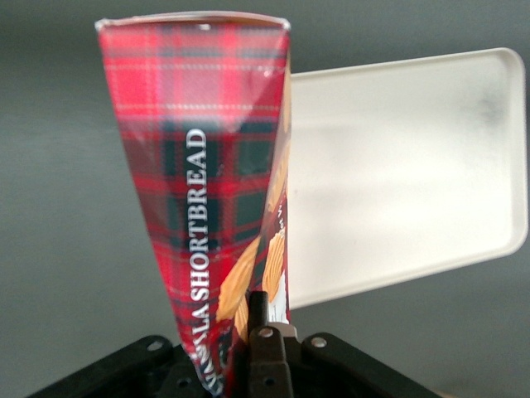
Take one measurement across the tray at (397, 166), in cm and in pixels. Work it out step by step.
True size ~ 28.3 cm
Opposite edges: (391, 62), (418, 277)
Apparent size = sqrt((418 - 391)**2 + (277 - 62)**2) = 217 px
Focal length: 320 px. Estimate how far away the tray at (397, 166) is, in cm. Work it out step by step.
Depth = focal length * true size / apparent size = 320 * 28.3 / 217 = 41.7 cm
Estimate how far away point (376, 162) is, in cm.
40.5
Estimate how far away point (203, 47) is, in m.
0.07
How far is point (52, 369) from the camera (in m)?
0.36
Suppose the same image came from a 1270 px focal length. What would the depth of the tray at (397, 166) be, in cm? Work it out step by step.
Depth = focal length * true size / apparent size = 1270 * 28.3 / 217 = 165.6 cm
